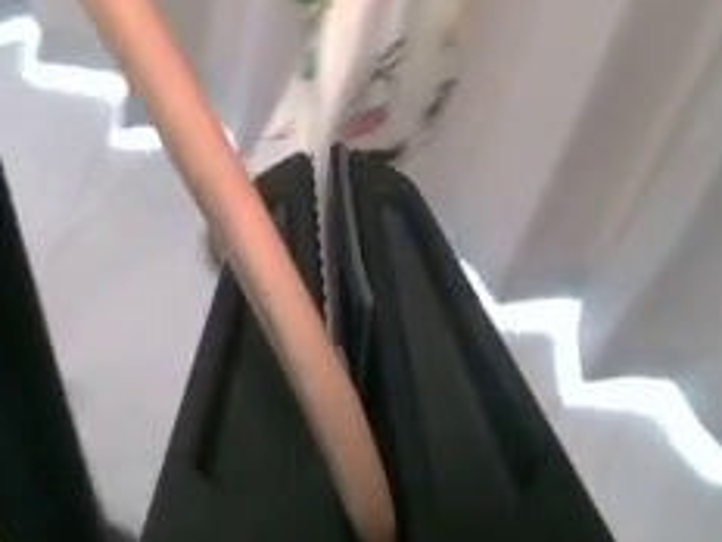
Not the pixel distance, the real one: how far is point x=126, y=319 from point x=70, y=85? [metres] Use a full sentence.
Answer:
The actual distance between point x=126, y=319 and point x=70, y=85 is close to 0.46 m.
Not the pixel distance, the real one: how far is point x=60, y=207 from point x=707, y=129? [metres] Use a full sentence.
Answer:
The actual distance between point x=60, y=207 and point x=707, y=129 is close to 0.88 m.
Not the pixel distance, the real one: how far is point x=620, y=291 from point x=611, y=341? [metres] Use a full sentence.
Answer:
The actual distance between point x=620, y=291 and point x=611, y=341 is close to 0.07 m.
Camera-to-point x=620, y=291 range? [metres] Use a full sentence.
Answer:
The depth at point x=620, y=291 is 1.34 m.
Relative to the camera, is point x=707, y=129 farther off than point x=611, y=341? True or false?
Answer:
False
